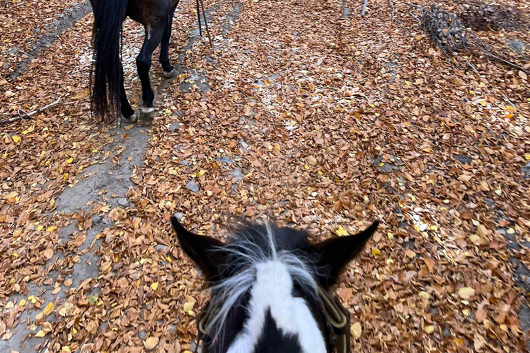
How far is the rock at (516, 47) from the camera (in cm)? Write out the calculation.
Edge pixels: (510, 40), (525, 51)
Actual size ≈ 33.4 cm
Apparent size = √((525 - 510)² + (51 - 40)²) = 19 px
Focal length ≈ 300 px
Distance from the camera = focal length · actual size / apparent size = 300 · 33.4 / 19 = 527.4 cm
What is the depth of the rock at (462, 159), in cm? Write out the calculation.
Edge pixels: (452, 157), (472, 160)
Actual size ≈ 24.9 cm
Apparent size = √((472 - 452)² + (160 - 157)²) = 20 px
Distance from the camera = focal length · actual size / apparent size = 300 · 24.9 / 20 = 373.5 cm
